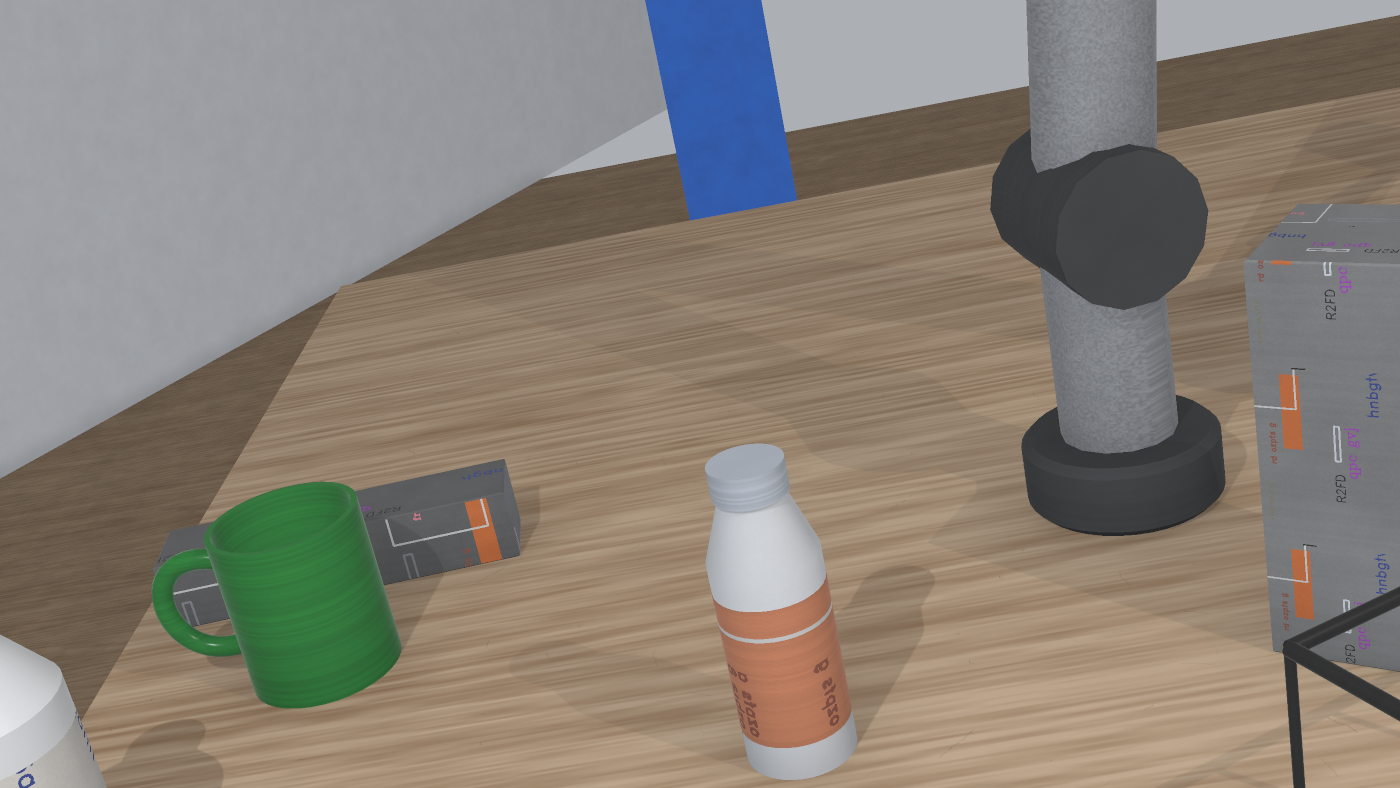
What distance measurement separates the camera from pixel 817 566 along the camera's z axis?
2.098 feet

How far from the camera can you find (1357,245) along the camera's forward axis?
0.608m

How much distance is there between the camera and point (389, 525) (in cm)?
87.3

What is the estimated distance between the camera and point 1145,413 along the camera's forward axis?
77.9 cm

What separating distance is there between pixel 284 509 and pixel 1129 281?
0.408 meters

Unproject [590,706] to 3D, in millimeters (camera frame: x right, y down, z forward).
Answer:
(-47, 135, 740)

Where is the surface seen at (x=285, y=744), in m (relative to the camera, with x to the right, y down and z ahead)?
(-0.184, 0.156, 0.760)

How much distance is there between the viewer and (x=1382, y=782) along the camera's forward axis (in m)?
0.595

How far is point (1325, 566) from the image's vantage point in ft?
2.130

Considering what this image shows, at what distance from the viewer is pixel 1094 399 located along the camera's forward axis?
0.779 metres

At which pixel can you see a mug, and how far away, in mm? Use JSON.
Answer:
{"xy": [292, 595], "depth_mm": 764}

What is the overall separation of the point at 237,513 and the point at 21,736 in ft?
0.719

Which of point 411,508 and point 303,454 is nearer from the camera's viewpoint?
point 411,508

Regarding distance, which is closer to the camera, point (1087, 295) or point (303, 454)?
point (1087, 295)

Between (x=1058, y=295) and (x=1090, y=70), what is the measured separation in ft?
0.343

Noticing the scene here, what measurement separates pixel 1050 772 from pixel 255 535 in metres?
0.395

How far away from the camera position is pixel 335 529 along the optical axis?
768 millimetres

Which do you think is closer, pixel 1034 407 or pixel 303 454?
pixel 1034 407
